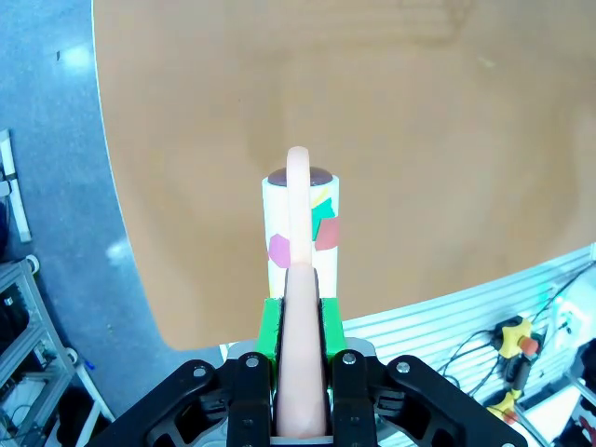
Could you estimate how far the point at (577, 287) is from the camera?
Roughly 26.7 inches

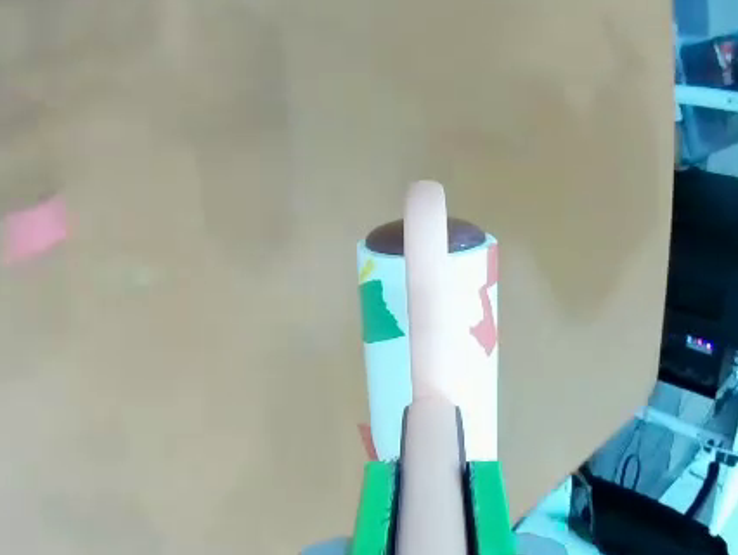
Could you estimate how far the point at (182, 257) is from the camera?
Roughly 12.0 inches

